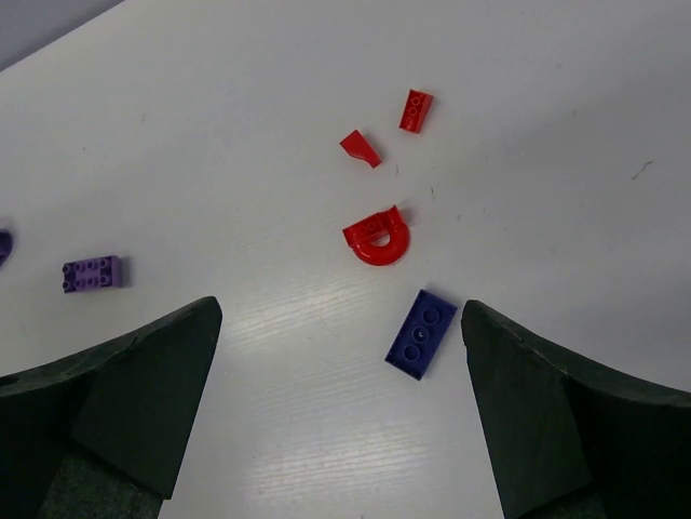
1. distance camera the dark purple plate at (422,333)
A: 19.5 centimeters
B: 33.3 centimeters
B
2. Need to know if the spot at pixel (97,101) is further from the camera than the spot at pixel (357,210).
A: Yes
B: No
A
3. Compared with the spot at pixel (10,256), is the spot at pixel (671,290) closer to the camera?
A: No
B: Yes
B
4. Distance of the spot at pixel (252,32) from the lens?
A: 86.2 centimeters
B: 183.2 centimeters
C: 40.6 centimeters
C
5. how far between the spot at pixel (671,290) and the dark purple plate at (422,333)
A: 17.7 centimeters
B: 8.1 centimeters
A
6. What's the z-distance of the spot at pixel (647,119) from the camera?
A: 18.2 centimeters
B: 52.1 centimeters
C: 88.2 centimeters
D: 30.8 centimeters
D
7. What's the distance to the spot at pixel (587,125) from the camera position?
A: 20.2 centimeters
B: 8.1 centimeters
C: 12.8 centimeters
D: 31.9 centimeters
D
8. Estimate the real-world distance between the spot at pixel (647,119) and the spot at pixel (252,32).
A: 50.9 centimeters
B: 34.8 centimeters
B
